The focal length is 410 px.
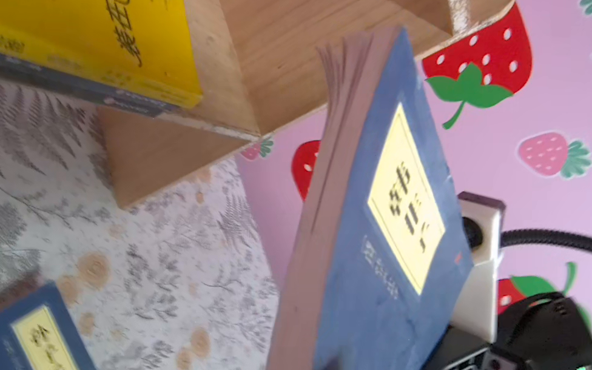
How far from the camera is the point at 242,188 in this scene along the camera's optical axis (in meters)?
0.797

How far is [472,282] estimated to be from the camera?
254mm

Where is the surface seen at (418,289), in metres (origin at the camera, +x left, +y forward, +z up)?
(-0.048, 0.164, -0.038)

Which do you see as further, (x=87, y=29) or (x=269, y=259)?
(x=269, y=259)

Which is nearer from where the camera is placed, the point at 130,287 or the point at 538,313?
the point at 538,313

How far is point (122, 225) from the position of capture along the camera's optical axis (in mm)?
500

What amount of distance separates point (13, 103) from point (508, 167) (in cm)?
69.9

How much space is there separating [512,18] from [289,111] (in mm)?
479

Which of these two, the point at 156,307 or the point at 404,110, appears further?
the point at 156,307

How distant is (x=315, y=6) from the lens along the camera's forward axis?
0.406 metres

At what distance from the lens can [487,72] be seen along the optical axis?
686 mm

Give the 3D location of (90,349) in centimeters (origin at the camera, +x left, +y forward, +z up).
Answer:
(21.2, 41.6, -15.6)

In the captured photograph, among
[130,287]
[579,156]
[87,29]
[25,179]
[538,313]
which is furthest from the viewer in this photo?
[579,156]

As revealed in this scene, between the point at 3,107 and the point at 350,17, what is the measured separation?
1.199 ft

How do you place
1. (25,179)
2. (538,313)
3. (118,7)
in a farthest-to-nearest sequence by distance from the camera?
1. (25,179)
2. (538,313)
3. (118,7)

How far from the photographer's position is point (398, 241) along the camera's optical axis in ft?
0.452

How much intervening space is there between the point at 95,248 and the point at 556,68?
706 millimetres

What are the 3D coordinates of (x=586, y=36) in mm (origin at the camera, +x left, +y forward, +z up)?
(-443, 631, 214)

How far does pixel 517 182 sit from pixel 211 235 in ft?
1.646

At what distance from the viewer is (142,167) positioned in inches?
19.41

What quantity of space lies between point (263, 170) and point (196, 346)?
15.55 inches

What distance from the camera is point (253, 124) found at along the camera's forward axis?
41.8cm

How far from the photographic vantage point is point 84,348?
0.390 meters
